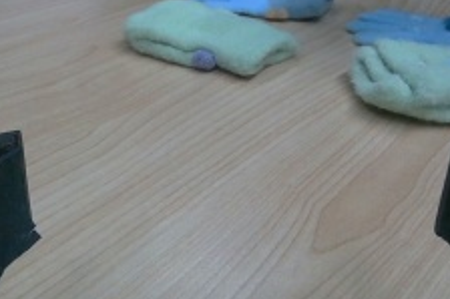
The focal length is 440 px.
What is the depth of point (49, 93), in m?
0.269
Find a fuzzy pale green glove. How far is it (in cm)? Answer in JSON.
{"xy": [197, 37], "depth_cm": 29.3}
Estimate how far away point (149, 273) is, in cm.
15.8
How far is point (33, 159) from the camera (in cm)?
21.5
